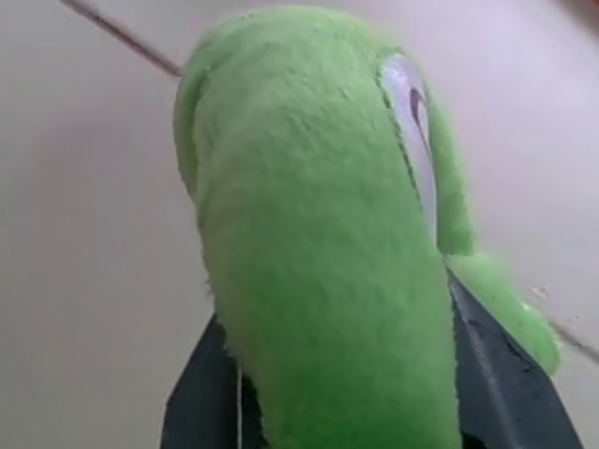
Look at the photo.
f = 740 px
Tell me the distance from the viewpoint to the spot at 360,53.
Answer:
8.4 cm.
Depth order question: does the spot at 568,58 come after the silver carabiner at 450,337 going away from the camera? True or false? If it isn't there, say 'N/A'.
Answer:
N/A
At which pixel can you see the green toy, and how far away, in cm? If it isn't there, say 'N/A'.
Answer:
332,292, 6.2 cm
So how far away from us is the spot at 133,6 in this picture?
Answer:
22.2 cm.
